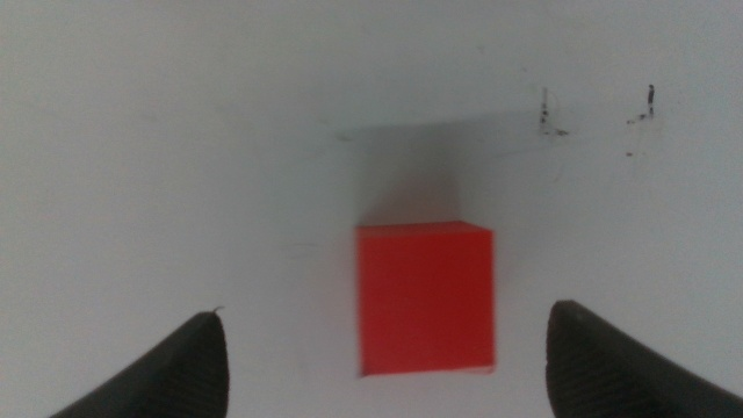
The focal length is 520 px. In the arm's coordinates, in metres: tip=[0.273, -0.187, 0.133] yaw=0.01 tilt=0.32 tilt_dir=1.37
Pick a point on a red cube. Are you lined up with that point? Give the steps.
Red cube: at (426, 300)
Spot straight below the gripper: (376, 284)
Offset right in the image: about 0.017 m
Offset up in the image: about -0.006 m
Image right, in the arm's axes = (cos(yaw), sin(yaw)) = (cos(0.01), sin(0.01)) = (1.000, 0.010)
Image up, in the arm's axes = (-sin(yaw), cos(yaw)) = (-0.010, 1.000)
Move = offset right * image right + offset up * image up = 0.017 * (1.000, 0.010) + (-0.006) * (-0.010, 1.000) = (0.017, -0.006) m
New position = tip + move = (0.273, -0.187) + (0.017, -0.006) = (0.290, -0.193) m
Length of the move = sqrt(0.017^2 + (-0.006)^2) = 0.018 m
Lined up (within 0.02 m)? 0.018 < 0.02, so yes
